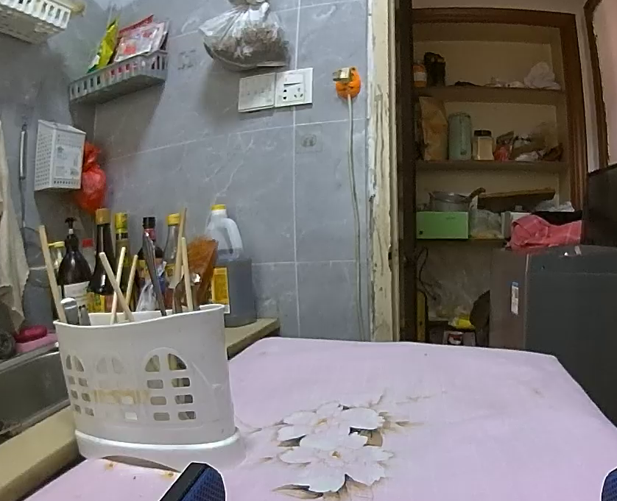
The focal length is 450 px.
**Estimate the camera's range to the surface at 393,355.
Options: 32 centimeters | 9 centimeters | 61 centimeters | 17 centimeters**
61 centimeters

**Where along the depth axis is the surface at 554,407, counting from the camera?
Options: 20 centimeters | 39 centimeters | 11 centimeters | 74 centimeters**
39 centimeters

**How far into the scene is the surface at 87,396, counting from the camera?
Options: 17 centimeters | 36 centimeters**
36 centimeters

**between the surface at 428,224 and the surface at 383,260 which is further from camera
Options: the surface at 383,260 | the surface at 428,224**
the surface at 428,224

**distance from camera to the surface at 84,418?
Options: 283 centimeters | 73 centimeters | 143 centimeters | 37 centimeters**
37 centimeters

**What is the depth value of the surface at 301,301?
Options: 187 centimeters | 97 centimeters**
97 centimeters

